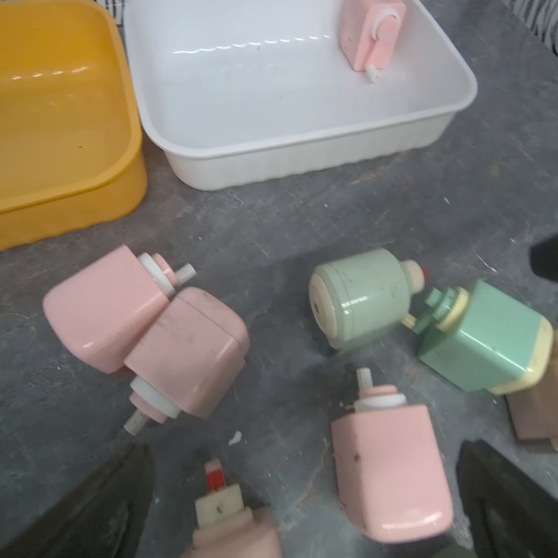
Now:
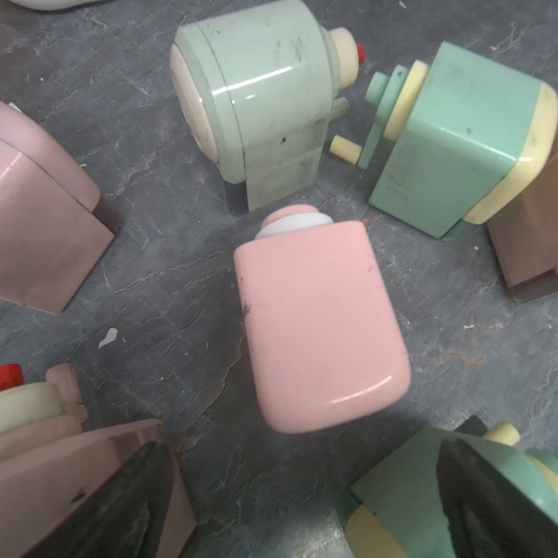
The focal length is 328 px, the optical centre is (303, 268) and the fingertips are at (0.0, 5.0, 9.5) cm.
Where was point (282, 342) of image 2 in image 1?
[378, 484]
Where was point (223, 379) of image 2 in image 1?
[310, 482]
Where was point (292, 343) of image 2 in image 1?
[384, 486]
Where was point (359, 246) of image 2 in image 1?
[425, 426]
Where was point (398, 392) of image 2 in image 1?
[445, 525]
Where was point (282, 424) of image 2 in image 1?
[378, 537]
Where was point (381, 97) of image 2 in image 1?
[437, 307]
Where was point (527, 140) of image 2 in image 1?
[531, 360]
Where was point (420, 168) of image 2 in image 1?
[460, 357]
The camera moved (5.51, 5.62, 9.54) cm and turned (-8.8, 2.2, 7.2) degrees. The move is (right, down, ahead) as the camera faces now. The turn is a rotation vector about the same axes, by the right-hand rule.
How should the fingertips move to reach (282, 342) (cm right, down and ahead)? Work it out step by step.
Same point in image 1: (378, 484)
Lens distortion: small
Without the rotation = (378, 484) rotated by (8.8, -2.2, -7.2) degrees = (381, 408)
Disparity in x = 381 − 282 = 99 px
Pixels from centre = 381 − 303 = 78 px
Depth = (focal length × move right − pixels from centre × move ahead) ÷ disparity = (328 × 5.51 − 78 × 9.54) ÷ 99 = (1807.28 − 744.12) ÷ 99 = 1063.16 ÷ 99 = 10.7 cm
Right of the camera = (x − centre x) × depth ÷ focal length = (282 − 303) × 10.7 ÷ 328 = -0.7 cm
Down from the camera = (y − centre y) × depth ÷ focal length = (342 − 268) × 10.7 ÷ 328 = 2.4 cm
From the fingertips = (right, down, depth) − fingertips = (-0.7, 2.4, 10.7) − (0.0, 5.0, 9.5) = (-0.7, -2.6, 1.2) cm
If I closed now, would that point be between the fingertips? no
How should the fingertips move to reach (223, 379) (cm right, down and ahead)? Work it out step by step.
Same point in image 1: (310, 482)
Lens distortion: small
Without the rotation = (310, 482) rotated by (8.8, -2.2, -7.2) degrees = (319, 415)
Disparity in x = 319 − 223 = 96 px
Pixels from centre = 319 − 303 = 16 px
Depth = (focal length × move right − pixels from centre × move ahead) ÷ disparity = (328 × 5.51 − 16 × 9.54) ÷ 96 = (1807.28 − 152.64) ÷ 96 = 1654.64 ÷ 96 = 17.2 cm
Right of the camera ≈ -4.2 cm
Down from the camera ≈ 5.5 cm
From the fingertips = (right, down, depth) − fingertips = (-4.2, 5.5, 17.2) − (0.0, 5.0, 9.5) = (-4.2, 0.5, 7.7) cm
If I closed now, would that point be between the fingertips? no
